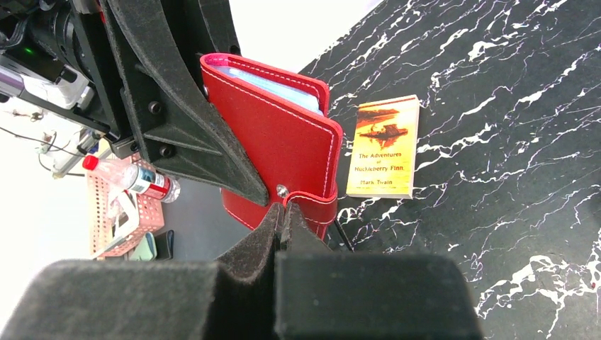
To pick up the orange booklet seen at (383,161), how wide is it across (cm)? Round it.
11 cm
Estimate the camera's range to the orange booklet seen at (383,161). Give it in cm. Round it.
51 cm
